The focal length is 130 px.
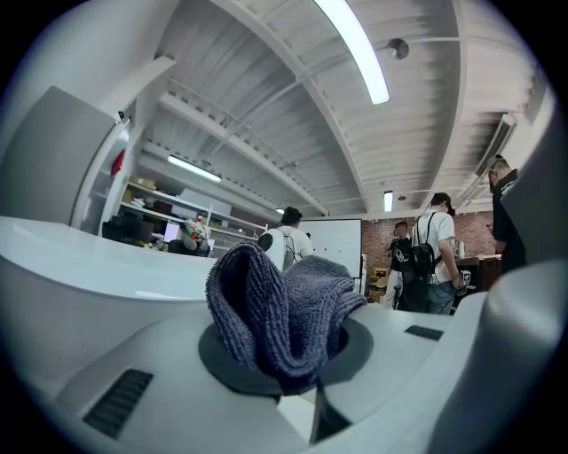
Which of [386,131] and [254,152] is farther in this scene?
[254,152]

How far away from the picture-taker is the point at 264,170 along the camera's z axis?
3.08 m

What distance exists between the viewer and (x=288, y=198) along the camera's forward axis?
4.46m

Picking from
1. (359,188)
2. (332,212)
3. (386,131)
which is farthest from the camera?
(332,212)

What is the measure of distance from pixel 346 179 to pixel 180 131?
3704 mm

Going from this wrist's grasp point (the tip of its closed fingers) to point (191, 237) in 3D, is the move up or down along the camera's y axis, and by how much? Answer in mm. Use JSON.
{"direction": "down", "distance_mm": 76}

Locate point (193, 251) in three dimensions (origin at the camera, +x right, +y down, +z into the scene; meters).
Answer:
(-1.002, 0.300, 1.355)

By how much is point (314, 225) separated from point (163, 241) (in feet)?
9.27

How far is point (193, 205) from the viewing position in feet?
9.23

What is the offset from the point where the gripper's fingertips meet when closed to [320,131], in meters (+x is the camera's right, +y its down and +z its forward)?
(0.606, -1.530, 1.701)

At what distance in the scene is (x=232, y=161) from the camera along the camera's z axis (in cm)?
281.5

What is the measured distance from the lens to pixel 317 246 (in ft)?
7.18

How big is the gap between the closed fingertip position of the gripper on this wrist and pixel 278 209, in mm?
4429

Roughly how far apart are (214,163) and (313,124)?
8.022ft

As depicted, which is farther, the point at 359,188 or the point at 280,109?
the point at 359,188

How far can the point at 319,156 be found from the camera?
236.8cm

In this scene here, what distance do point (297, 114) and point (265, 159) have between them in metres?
1.19

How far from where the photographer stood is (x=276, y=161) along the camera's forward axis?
2.71m

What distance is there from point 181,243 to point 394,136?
3316 mm

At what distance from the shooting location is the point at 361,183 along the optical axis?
8.846ft

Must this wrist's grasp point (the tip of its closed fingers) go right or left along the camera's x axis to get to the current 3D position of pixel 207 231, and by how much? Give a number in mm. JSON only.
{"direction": "left", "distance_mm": 898}

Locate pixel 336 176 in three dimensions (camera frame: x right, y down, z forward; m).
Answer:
(1.296, -1.142, 2.921)

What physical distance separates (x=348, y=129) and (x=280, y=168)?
5.433 ft

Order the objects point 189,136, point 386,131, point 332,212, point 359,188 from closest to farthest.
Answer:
point 386,131, point 189,136, point 359,188, point 332,212

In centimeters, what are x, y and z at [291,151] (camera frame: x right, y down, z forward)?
(18.5, -140.6, 234.1)

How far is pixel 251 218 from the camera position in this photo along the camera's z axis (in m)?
5.20
